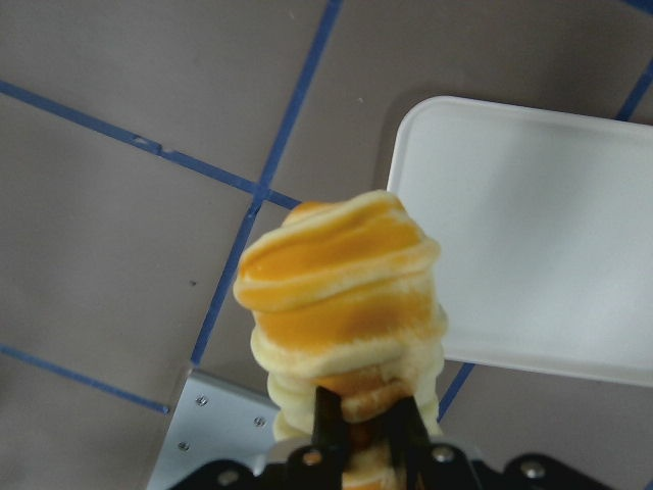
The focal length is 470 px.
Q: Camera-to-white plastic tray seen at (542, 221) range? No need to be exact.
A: I'd estimate 39 cm.
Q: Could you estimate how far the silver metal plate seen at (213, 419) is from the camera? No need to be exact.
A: It's about 46 cm away.
